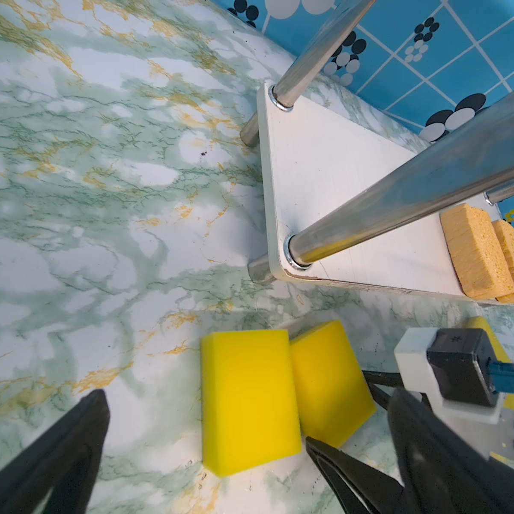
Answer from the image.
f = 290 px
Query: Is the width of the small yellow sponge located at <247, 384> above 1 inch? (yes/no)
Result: yes
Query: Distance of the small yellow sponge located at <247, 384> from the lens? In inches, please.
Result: 8.6 inches
